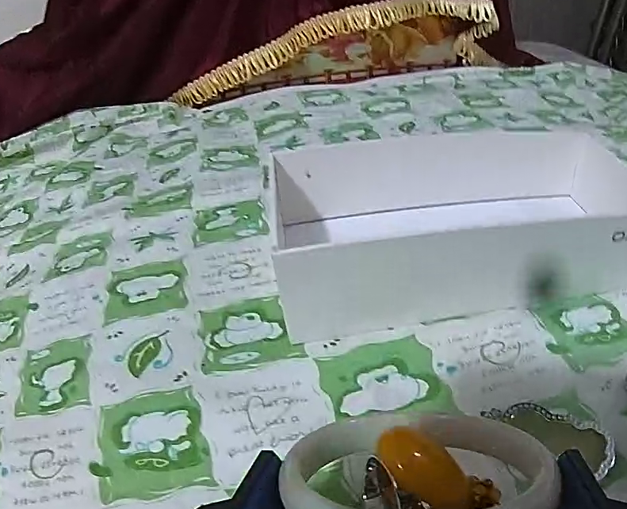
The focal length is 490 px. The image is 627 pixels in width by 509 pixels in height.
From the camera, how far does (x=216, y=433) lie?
0.17 meters

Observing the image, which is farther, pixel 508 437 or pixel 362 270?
pixel 362 270

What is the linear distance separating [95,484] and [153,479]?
0.03m

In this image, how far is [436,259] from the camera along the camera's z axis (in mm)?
180

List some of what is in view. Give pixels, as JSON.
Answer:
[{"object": "bangle", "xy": [419, 495]}]

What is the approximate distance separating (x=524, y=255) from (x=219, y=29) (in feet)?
1.32

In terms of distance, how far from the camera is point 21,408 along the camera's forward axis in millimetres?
184

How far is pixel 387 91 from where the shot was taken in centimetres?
45.9

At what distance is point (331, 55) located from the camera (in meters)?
0.51

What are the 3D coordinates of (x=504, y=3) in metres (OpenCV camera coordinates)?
(0.203, -0.306, 0.490)

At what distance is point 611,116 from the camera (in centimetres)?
40.6

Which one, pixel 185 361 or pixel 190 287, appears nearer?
pixel 185 361

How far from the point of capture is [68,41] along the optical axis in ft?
1.28

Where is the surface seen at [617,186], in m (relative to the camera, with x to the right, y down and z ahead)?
(0.162, -0.043, 0.228)

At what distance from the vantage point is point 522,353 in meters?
0.18

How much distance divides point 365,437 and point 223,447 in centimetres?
6.5

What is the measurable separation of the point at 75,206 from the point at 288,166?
18.9cm

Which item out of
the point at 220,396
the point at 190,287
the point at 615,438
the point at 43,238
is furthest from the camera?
the point at 43,238
